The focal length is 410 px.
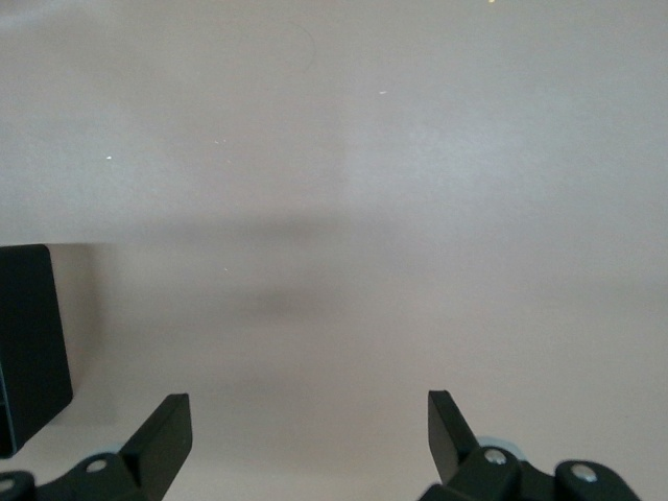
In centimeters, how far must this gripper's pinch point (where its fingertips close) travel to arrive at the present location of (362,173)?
34.4

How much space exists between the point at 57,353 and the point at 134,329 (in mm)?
103

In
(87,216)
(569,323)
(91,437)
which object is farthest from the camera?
(91,437)

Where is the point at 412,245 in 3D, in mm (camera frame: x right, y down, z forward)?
(90, -7, 479)

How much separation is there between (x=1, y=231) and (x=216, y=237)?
0.289 m

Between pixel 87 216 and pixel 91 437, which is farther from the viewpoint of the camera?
pixel 91 437

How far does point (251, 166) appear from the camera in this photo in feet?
1.576

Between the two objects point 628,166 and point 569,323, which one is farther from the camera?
point 569,323

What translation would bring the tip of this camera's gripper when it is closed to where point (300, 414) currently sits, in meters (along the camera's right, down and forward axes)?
(-0.037, 0.154, 0.365)

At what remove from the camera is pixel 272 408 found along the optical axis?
1.741 ft

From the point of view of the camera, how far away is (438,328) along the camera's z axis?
49.2 centimetres

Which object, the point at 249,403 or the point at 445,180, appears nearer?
the point at 445,180

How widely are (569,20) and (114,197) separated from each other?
560 millimetres

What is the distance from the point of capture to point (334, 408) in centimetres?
52.3

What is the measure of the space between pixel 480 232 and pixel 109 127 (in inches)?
18.25

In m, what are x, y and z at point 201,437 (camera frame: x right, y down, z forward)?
(-0.184, 0.253, 0.547)

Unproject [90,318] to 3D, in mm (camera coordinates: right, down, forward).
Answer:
(-328, 89, 533)

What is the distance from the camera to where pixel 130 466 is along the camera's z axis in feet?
0.368

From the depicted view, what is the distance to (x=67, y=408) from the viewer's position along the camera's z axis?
1.827 feet

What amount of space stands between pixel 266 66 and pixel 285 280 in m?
0.251

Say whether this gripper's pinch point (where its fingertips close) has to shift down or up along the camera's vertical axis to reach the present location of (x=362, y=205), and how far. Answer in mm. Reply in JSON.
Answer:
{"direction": "up", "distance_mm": 115}

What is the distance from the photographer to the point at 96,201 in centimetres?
50.5

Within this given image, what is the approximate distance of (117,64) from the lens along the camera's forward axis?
0.475 metres

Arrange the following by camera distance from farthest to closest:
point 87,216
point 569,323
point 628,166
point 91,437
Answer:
point 91,437
point 87,216
point 569,323
point 628,166

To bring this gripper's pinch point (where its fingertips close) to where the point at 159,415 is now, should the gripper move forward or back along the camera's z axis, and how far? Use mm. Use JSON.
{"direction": "back", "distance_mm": 33}

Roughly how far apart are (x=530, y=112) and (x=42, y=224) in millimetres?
610

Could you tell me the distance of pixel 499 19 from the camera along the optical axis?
1.413 feet
